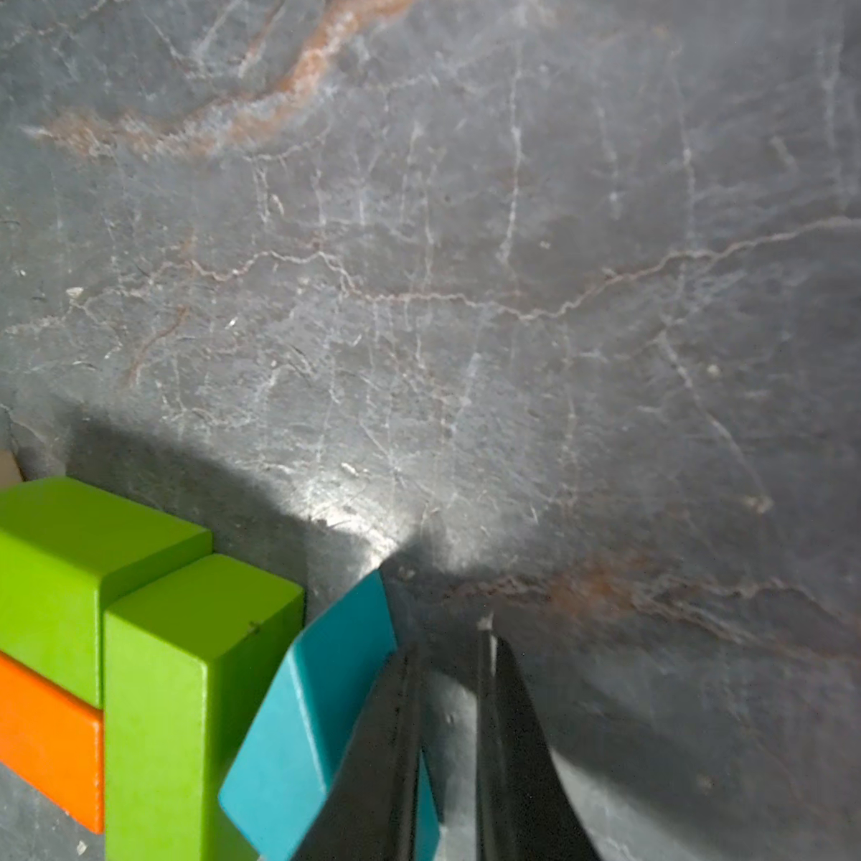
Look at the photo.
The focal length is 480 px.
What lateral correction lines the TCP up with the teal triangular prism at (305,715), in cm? Maybe 2.7 cm left.
